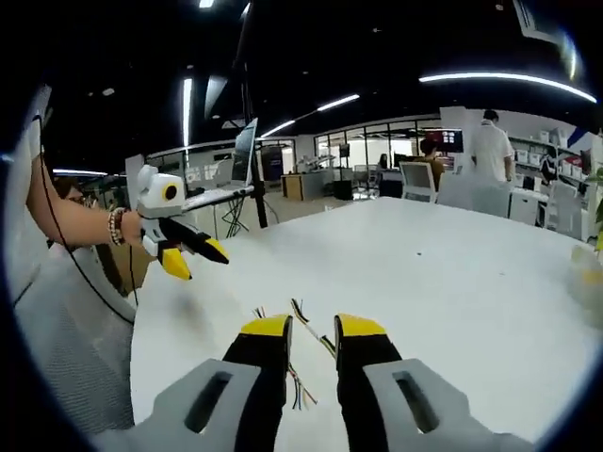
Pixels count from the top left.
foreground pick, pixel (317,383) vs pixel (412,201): pixel (317,383)
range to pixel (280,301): 31 centimetres
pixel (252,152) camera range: 62 centimetres
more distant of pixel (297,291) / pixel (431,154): pixel (431,154)
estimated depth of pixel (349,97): 375 centimetres
